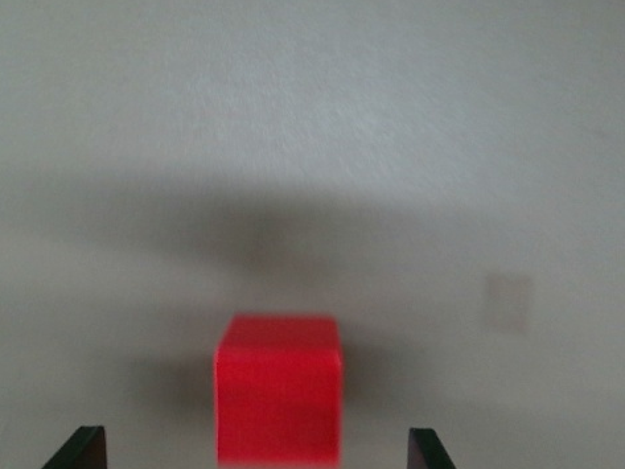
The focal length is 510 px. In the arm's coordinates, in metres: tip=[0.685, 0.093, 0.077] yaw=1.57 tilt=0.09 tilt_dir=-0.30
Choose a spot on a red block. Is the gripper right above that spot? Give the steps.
Red block: at (279, 390)
Going straight down, the gripper lands at: (264, 405)
Error right in the image ≈ 0.006 m
Error up in the image ≈ 0.006 m
Image right, in the arm's axes = (cos(yaw), sin(yaw)) = (cos(1.57), sin(1.57)) = (0.001, 1.000)
Image up, in the arm's axes = (-sin(yaw), cos(yaw)) = (-1.000, 0.001)
Move = error right * image right + error up * image up = 0.006 * (0.001, 1.000) + 0.006 * (-1.000, 0.001) = (-0.006, 0.006) m
Target = tip + move = (0.685, 0.093) + (-0.006, 0.006) = (0.679, 0.099) m
Length of the move = sqrt((-0.006)^2 + 0.006^2) = 0.008 m
Lined up (within 0.02 m)? 0.008 < 0.02, so yes
